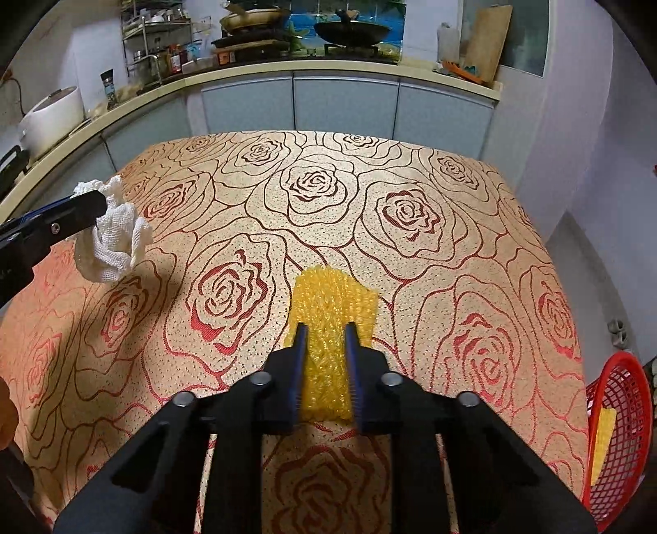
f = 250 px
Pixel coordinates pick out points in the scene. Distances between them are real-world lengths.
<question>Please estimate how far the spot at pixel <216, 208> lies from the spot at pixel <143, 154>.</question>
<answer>0.328 metres</answer>
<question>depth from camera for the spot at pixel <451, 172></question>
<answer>0.282 metres</answer>
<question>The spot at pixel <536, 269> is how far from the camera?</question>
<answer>0.175 metres</answer>
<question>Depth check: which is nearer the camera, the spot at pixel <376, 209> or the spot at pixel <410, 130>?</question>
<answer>the spot at pixel <376, 209></answer>
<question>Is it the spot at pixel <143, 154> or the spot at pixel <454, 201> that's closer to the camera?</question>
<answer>the spot at pixel <454, 201></answer>
